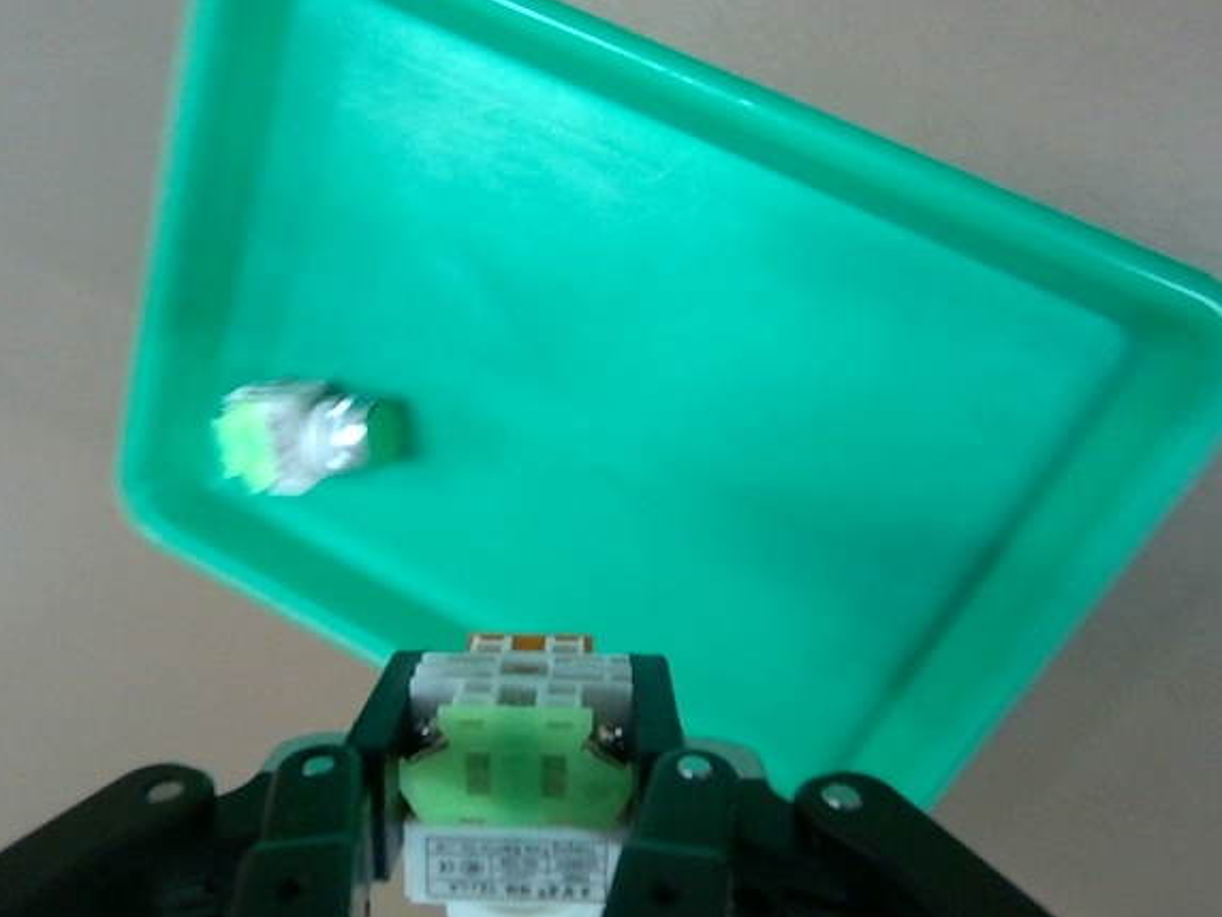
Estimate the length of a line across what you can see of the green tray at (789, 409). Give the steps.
Actual span ≈ 33.7 cm
Edges: (162, 204), (1100, 598)
Apparent span = √((1100 - 162)² + (598 - 204)²) = 1017 px
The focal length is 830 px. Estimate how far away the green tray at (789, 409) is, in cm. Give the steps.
Depth = focal length × actual span / apparent span = 830 × 33.7 / 1017 = 27.5 cm
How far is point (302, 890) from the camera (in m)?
0.085
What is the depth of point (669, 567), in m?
0.315
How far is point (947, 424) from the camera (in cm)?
27.1
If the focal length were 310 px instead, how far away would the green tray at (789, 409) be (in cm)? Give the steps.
Depth = focal length × actual span / apparent span = 310 × 33.7 / 1017 = 10.3 cm
